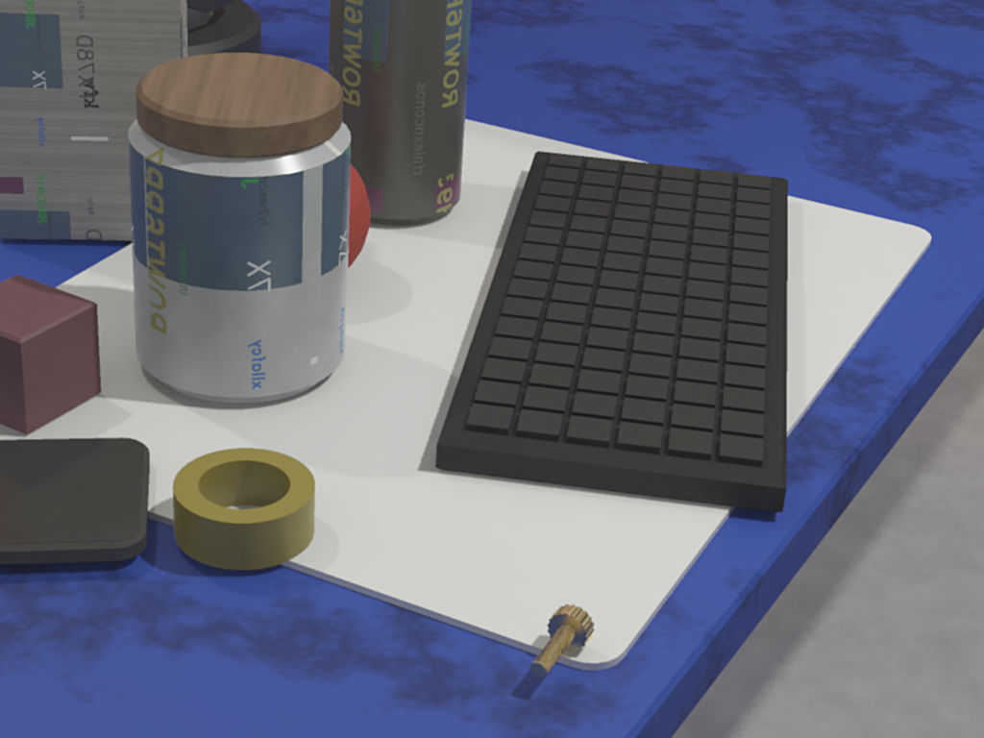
Input: I need the depth offset of the spot at (582, 95) relative to the bolt at (563, 636), please. Roughly is fine.
Output: 483 mm
Input: whats closer to the camera the spot at (840, 708) or the keyboard at (633, 336)
Output: the keyboard at (633, 336)
Input: need distance the spot at (283, 131) to the jar at (239, 225)
Roughly is fine.
Output: 39 mm
Input: farther from camera: the jar at (239, 225) or the spot at (125, 209)?
Output: the spot at (125, 209)
Input: quick q: the spot at (233, 20) farther from cam than the spot at (283, 131)?
Output: yes
